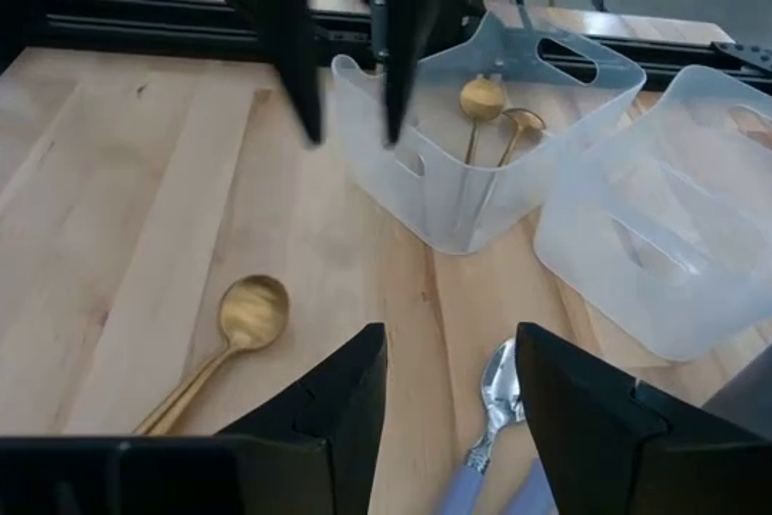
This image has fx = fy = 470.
For the fingers to point right at the silver spoon at x=496, y=386, the wrist-cam view says move down.
Moving straight along its axis, the tool tip reaches the level of the silver spoon at x=496, y=386 after 11 centimetres.
In the photo, the silver spoon at x=496, y=386 is found to the right of the gripper.
